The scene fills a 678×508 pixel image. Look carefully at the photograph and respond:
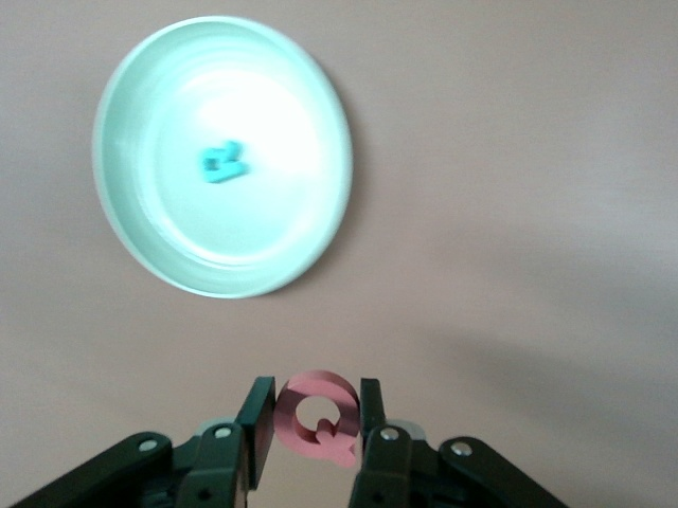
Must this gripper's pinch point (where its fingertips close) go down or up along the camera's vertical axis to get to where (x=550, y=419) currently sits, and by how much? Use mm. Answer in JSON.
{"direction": "down", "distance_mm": 59}

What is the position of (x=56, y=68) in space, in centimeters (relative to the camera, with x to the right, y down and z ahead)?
(-23.6, -15.7, 33.6)

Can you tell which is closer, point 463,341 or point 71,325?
point 463,341

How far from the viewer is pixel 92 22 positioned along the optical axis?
0.323 metres

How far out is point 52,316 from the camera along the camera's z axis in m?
0.385

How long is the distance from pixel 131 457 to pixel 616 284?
299 millimetres

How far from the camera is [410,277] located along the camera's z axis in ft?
1.006

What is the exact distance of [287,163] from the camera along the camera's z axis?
0.304 metres

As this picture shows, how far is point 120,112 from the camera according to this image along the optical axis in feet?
1.021

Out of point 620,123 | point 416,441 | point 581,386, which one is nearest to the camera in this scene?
point 416,441

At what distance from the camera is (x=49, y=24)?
330 millimetres

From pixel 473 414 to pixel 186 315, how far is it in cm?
24.9

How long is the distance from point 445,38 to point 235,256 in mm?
218

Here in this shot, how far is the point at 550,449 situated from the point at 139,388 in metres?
0.355

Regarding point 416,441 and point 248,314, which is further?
point 248,314

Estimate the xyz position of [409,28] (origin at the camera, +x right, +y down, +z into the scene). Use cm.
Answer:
(4.5, -15.6, 27.5)

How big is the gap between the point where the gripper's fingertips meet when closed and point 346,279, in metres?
0.160

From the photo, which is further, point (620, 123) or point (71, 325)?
point (71, 325)

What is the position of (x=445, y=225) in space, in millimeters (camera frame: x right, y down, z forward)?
(74, -23, 295)

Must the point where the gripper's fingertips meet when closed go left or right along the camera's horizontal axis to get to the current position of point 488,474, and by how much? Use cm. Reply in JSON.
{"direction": "right", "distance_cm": 4.6}

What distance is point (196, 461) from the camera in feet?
0.343

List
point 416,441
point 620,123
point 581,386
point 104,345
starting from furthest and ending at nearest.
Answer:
point 104,345 > point 581,386 > point 620,123 > point 416,441

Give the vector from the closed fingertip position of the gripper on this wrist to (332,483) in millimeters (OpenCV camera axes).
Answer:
(1, 134, 192)

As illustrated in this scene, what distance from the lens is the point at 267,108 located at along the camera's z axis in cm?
30.0

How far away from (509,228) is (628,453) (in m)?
0.189

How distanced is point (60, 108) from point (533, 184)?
1.247ft

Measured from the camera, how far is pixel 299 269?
0.294m
